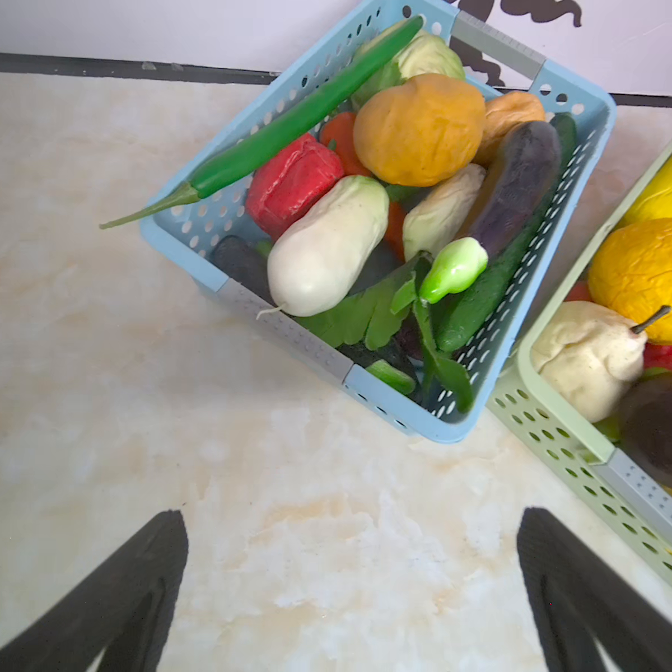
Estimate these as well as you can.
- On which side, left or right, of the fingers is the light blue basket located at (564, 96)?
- Right
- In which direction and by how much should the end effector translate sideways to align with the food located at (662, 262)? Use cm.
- 17.9 centimetres right
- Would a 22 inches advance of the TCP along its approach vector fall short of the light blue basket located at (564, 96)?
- No
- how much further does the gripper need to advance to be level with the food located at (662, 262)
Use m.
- 0.138 metres
